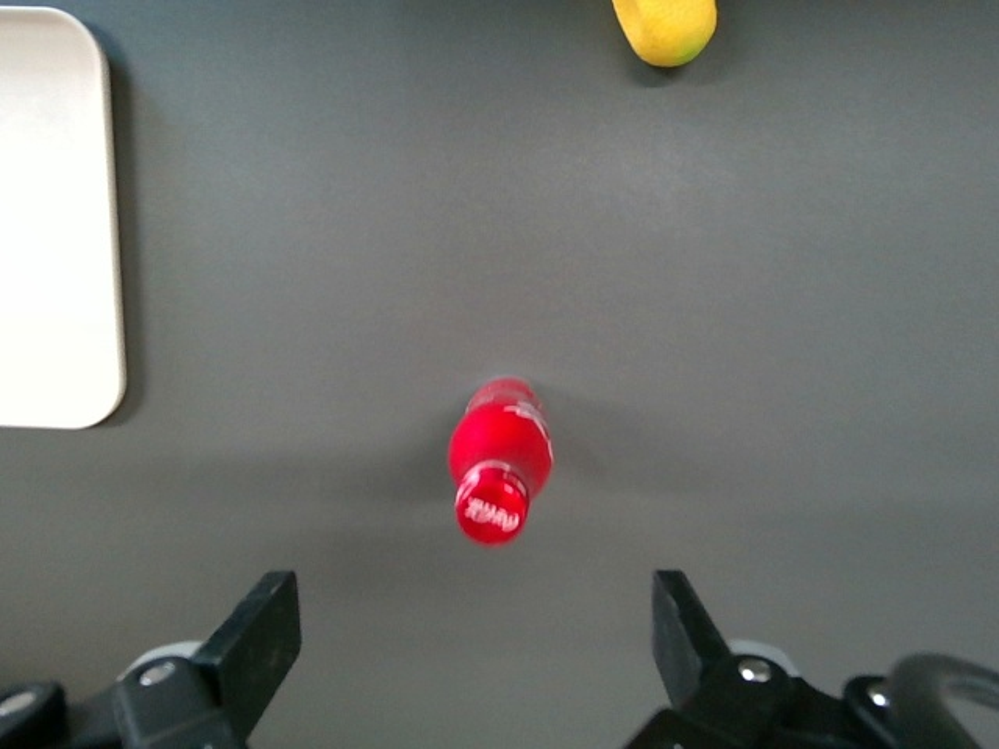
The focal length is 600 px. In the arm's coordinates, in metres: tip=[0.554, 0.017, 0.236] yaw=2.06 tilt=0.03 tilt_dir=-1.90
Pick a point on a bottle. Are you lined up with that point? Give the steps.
Bottle: at (501, 459)
Spot straight below the gripper: (484, 506)
Offset right in the image ≈ 0.005 m
Offset up in the image ≈ 0.010 m
Image right, in the arm's axes = (cos(yaw), sin(yaw)) = (cos(2.06), sin(2.06)) = (-0.470, 0.883)
Image up, in the arm's axes = (-sin(yaw), cos(yaw)) = (-0.883, -0.470)
Move = offset right × image right + offset up × image up = 0.005 × (-0.470, 0.883) + 0.010 × (-0.883, -0.470) = (-0.011, 0.000) m
New position = tip + move = (0.554, 0.017) + (-0.011, 0.000) = (0.543, 0.017) m
Length of the move = √((-0.011)² + 0.000²) = 0.011 m
Lined up (within 0.02 m)? 0.011 < 0.02, so yes
